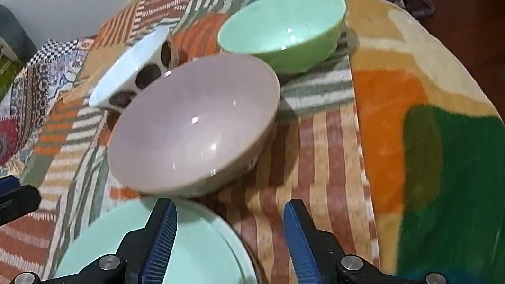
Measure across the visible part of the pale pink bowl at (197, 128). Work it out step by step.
True size ≈ 14.9 cm
Opposite edges: (116, 178), (277, 78)
Apparent size = √((277 - 116)² + (178 - 78)²) = 190 px
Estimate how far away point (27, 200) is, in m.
0.163
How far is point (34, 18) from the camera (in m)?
1.401
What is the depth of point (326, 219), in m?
0.172
